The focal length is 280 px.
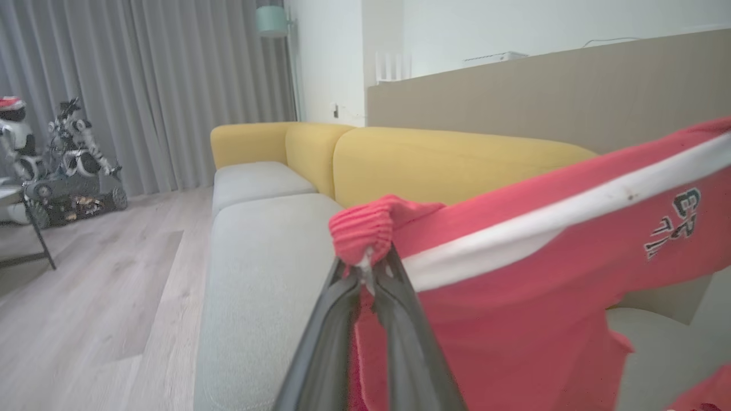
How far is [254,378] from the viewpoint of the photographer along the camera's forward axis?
1.490ft

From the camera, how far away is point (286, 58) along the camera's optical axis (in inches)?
126.11

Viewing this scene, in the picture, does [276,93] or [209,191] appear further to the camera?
[276,93]

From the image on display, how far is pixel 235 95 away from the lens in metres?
3.08

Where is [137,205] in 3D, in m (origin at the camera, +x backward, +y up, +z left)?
(-2.591, 0.127, 2.166)

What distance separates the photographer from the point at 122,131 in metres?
2.72

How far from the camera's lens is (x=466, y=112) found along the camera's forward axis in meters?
1.01

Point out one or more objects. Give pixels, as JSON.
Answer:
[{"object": "red jersey", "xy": [514, 308]}]

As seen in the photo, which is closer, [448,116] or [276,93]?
[448,116]

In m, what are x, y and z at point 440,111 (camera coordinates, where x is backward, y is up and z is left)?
(-1.133, 0.438, -0.305)

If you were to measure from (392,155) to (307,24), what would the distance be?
216.6 centimetres

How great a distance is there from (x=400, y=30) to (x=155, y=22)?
256.8 cm

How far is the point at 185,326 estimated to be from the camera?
3.453ft

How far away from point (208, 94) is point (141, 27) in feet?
2.62

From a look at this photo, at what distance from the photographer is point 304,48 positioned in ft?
8.58

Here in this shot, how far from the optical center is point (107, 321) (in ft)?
3.54

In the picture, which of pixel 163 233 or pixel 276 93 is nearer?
pixel 163 233

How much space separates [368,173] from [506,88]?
538 mm
